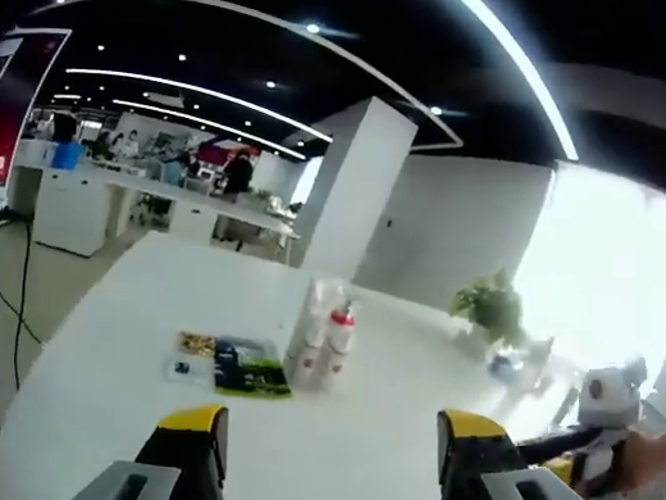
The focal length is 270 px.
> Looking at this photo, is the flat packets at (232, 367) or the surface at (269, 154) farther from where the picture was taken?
surface at (269, 154)
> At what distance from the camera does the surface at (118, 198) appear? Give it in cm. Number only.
213.9
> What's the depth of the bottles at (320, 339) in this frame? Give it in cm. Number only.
40.2
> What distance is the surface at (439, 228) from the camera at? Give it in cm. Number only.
306.3
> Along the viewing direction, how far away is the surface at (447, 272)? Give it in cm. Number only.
278.6
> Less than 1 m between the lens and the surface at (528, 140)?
No
